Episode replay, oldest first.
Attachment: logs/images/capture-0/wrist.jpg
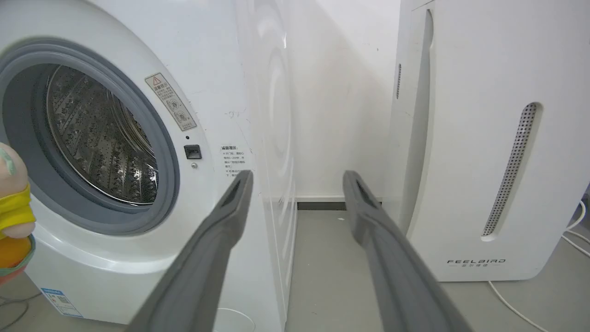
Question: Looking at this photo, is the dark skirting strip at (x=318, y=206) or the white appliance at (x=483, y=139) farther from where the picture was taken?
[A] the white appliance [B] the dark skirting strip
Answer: B

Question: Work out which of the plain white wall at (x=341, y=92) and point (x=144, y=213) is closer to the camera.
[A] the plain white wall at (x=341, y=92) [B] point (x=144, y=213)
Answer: B

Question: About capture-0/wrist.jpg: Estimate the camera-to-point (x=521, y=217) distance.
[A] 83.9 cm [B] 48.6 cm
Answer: B

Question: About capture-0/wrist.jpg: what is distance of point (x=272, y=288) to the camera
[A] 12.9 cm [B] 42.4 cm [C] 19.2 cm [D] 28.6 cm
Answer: B

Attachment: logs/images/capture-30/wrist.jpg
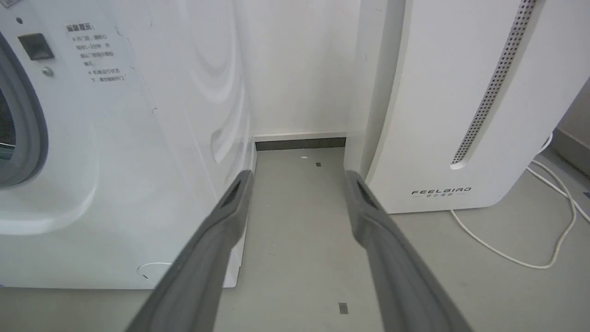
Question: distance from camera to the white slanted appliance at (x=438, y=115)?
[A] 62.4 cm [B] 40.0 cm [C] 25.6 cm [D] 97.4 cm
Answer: B

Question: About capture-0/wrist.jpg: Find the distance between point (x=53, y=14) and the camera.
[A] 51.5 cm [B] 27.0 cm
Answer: B

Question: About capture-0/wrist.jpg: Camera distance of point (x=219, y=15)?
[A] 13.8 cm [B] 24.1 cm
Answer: B

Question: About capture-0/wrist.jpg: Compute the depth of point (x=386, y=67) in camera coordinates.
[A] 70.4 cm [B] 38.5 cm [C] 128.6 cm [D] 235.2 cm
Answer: A

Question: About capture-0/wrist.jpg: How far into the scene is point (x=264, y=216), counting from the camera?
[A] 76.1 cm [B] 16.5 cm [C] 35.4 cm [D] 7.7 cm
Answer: C

